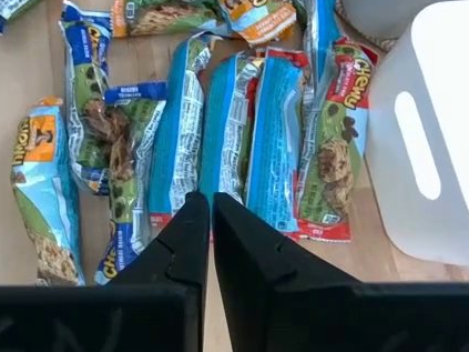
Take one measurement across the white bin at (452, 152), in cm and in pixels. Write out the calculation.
True size ~ 13.5 cm
Edge pixels: (452, 2), (452, 263)
Apparent size = 263 - 2 = 261 px
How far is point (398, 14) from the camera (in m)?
0.229
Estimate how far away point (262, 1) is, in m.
0.241
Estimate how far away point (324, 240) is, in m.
0.226
